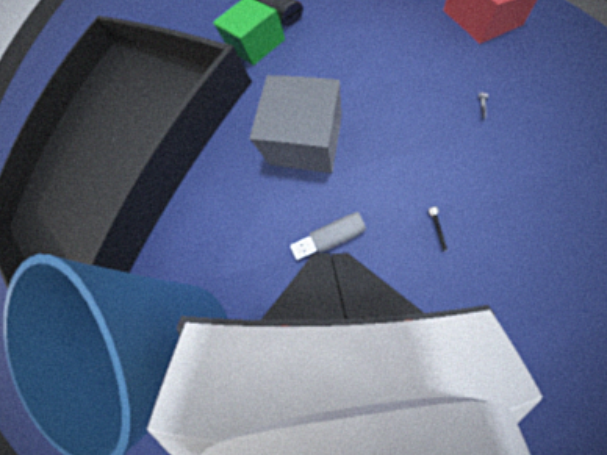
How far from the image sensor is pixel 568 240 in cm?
14.3

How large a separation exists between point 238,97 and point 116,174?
0.11 meters

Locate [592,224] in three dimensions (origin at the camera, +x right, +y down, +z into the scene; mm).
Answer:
(205, 0, 140)

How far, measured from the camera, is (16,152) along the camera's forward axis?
0.19 metres

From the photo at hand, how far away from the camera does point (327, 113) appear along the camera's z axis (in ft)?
0.45

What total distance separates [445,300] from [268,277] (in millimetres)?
103

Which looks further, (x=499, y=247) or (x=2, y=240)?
(x=2, y=240)

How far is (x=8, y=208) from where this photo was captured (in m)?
0.20

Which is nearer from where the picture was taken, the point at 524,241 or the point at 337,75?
the point at 524,241

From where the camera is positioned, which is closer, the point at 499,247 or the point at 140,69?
the point at 499,247

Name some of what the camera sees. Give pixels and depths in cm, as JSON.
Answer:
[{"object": "cup", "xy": [79, 358], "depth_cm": 10.8}, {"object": "block", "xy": [299, 122], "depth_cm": 13.8}, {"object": "cube", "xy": [251, 30], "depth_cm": 16.1}, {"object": "tray", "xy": [108, 143], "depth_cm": 20.0}, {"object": "bolt", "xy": [434, 214], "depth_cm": 15.6}, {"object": "plug", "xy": [330, 235], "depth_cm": 15.4}]

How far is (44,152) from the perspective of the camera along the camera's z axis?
0.22 meters

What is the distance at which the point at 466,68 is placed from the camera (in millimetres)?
169

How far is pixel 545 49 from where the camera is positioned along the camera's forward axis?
0.527 ft

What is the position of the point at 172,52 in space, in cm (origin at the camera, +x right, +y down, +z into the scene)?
(-10.5, -14.2, 19.5)

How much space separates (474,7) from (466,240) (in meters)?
0.17

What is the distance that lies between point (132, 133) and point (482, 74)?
26.8 centimetres

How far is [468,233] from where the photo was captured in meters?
0.15
